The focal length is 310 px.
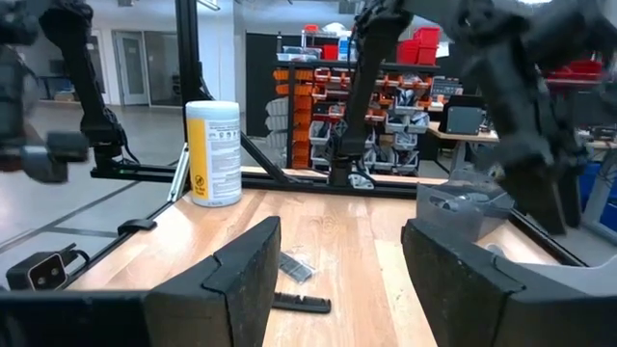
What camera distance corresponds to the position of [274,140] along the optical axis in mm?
3081

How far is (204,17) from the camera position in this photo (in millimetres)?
4908

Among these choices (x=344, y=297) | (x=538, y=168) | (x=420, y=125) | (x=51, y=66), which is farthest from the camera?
(x=51, y=66)

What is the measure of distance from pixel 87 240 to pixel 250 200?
216.4 centimetres

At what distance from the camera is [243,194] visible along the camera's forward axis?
74.3 cm

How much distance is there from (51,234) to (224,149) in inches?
96.06

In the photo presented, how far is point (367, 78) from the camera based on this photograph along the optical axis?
626 millimetres

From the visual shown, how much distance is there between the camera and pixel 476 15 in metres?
0.34

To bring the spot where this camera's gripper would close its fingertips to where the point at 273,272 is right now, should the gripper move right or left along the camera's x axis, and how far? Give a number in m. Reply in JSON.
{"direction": "left", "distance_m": 0.022}

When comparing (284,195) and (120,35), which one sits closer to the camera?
(284,195)

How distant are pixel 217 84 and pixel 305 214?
16.438 ft

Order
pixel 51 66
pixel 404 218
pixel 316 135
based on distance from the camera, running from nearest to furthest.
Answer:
1. pixel 404 218
2. pixel 316 135
3. pixel 51 66

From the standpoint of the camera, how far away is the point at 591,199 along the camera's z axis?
8.487ft

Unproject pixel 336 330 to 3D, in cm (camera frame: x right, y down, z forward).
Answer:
(2.9, 17.8, 35.5)

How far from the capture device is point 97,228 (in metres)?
2.38

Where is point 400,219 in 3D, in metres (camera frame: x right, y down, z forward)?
(0.187, 0.093, 0.652)

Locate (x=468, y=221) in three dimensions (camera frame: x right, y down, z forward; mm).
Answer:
(283, 83, 560)

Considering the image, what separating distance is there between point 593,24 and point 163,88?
5847 mm

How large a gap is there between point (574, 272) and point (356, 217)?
0.35 m

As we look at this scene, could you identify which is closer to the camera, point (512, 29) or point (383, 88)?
point (512, 29)

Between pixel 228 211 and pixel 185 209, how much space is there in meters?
0.09

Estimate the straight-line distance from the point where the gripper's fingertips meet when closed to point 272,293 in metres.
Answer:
0.03

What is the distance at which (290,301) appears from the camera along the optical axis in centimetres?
39.4

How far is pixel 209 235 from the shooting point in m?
0.55

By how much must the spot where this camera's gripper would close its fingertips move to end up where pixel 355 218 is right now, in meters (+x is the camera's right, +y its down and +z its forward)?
(0.081, 0.071, 0.538)

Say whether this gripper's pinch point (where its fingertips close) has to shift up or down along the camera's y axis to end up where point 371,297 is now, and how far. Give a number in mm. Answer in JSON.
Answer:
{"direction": "down", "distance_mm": 144}
